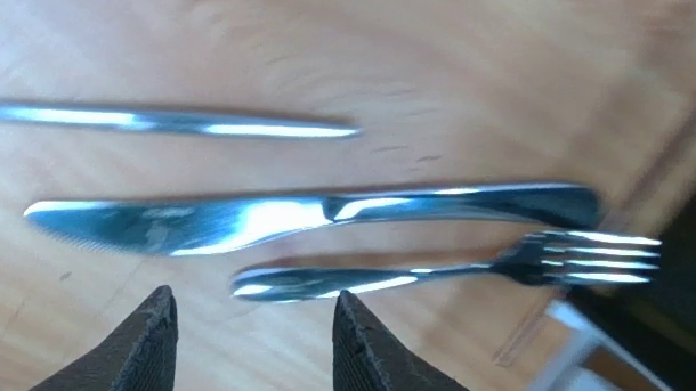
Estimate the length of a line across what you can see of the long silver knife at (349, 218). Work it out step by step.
Actual size ≈ 22.0 cm
Opposite edges: (46, 230), (599, 209)
Apparent size = √((599 - 46)² + (230 - 209)²) = 553 px
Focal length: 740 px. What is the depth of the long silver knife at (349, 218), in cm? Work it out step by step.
Distance = focal length × actual size / apparent size = 740 × 22.0 / 553 = 29.4 cm
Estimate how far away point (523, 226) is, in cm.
30.1
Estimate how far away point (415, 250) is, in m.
0.300
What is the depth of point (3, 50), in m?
0.258
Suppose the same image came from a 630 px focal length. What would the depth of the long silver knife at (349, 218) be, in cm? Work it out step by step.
Distance = focal length × actual size / apparent size = 630 × 22.0 / 553 = 25.1 cm
